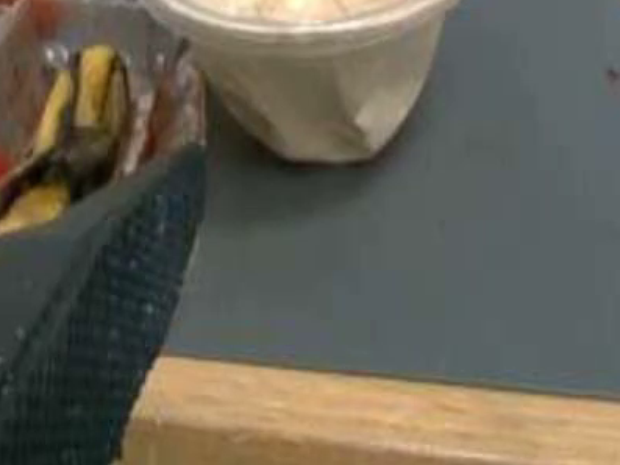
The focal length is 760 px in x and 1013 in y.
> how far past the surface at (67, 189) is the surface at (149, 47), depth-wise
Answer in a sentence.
In this image, the surface at (149, 47) is behind the surface at (67, 189) by roughly 10.8 cm.
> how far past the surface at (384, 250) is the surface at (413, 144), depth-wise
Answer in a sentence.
In this image, the surface at (413, 144) is behind the surface at (384, 250) by roughly 6.0 cm.
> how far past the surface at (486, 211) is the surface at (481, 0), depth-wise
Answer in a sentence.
In this image, the surface at (481, 0) is behind the surface at (486, 211) by roughly 18.3 cm.
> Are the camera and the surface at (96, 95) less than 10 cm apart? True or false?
false
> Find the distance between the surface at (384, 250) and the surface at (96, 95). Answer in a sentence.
The surface at (384, 250) and the surface at (96, 95) are 12.6 cm apart.
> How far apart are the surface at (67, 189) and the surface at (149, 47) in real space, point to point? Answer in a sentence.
The actual distance between the surface at (67, 189) and the surface at (149, 47) is close to 12.3 cm.
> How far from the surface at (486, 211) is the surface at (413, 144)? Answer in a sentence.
The 3D distance between the surface at (413, 144) and the surface at (486, 211) comes to 5.5 cm.
